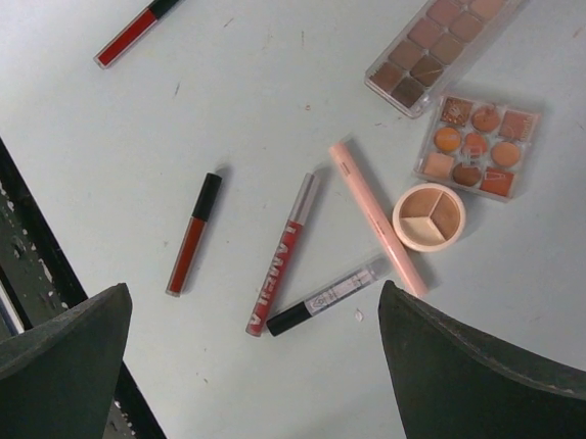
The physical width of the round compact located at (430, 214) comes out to 4.9 cm.
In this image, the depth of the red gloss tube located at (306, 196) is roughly 34.0 cm.
